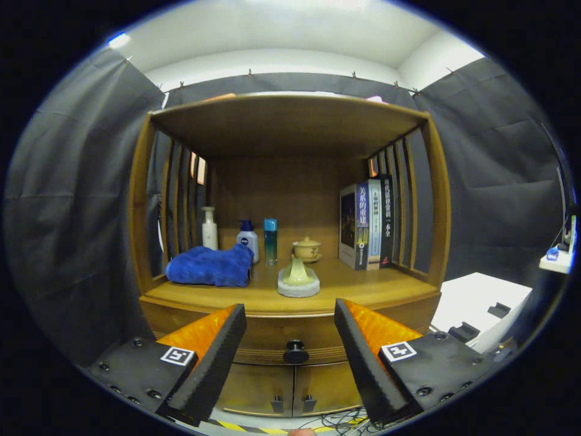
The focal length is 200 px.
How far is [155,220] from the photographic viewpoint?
1.045 m

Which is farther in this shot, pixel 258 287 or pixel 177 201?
pixel 177 201

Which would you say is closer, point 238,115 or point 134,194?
point 134,194

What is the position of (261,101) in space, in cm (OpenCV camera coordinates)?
(-5.2, -24.3, 29.7)

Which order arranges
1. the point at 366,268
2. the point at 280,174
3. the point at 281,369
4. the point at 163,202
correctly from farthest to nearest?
the point at 280,174, the point at 366,268, the point at 163,202, the point at 281,369

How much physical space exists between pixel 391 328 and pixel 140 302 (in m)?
0.391

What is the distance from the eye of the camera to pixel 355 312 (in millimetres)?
116

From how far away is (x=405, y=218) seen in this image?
0.438 metres

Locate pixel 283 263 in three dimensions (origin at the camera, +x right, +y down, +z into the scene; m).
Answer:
(-0.021, 0.159, 0.595)

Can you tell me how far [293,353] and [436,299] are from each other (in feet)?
0.952

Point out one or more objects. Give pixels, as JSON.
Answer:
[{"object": "wooden cabinet", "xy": [289, 242]}]

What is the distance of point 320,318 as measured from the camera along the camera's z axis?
27.0 centimetres

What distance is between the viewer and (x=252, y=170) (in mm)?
663

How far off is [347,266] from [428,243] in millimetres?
900

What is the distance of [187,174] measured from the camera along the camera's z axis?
493 millimetres

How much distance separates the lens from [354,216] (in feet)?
1.692

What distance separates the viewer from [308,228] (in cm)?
66.9

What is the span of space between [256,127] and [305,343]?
1.691ft
